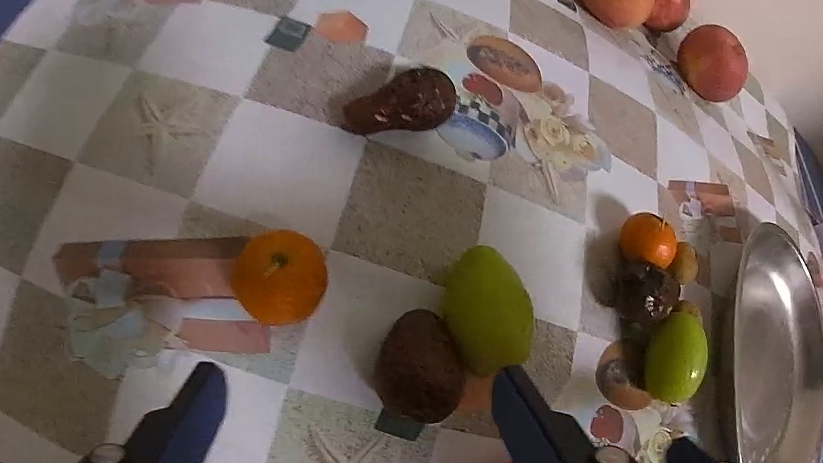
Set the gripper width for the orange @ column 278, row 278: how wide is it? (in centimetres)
~3.4 centimetres
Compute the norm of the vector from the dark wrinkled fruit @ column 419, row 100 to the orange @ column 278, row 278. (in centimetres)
~10.3 centimetres
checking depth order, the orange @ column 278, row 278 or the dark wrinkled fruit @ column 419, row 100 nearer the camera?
the orange
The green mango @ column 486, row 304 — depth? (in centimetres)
~15.7 centimetres
